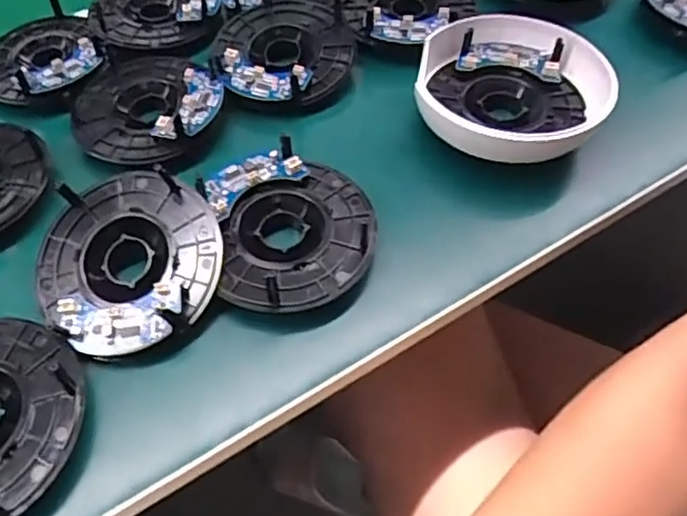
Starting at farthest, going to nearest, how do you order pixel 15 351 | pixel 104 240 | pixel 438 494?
pixel 438 494 → pixel 104 240 → pixel 15 351

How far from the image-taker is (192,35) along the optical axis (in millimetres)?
454

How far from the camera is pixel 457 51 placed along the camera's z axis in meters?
0.435

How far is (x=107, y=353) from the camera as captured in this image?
0.314m

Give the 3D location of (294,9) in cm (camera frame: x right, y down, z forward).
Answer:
(-3.8, -18.9, 46.4)

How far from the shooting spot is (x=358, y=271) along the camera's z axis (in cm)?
34.2

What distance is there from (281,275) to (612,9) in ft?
1.192

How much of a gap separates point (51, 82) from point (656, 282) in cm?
71.0

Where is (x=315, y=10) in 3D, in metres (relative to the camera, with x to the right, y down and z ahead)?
(-0.021, -0.185, 0.460)

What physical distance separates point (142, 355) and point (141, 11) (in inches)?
11.50

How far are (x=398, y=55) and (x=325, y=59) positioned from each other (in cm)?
5.5

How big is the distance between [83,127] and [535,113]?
0.292m

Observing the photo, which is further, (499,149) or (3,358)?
(499,149)

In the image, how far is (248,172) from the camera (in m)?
0.362

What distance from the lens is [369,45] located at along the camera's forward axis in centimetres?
45.1

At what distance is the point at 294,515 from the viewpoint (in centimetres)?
97.3

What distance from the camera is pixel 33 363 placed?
304mm

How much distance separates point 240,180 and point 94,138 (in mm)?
108

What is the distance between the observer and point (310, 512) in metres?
0.979

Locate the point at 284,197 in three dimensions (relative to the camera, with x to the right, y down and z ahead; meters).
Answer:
(-0.035, -0.036, 0.365)

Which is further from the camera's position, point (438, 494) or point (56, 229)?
point (438, 494)

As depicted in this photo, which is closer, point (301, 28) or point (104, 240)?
point (104, 240)

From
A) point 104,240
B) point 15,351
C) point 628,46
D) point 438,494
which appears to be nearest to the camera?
point 15,351
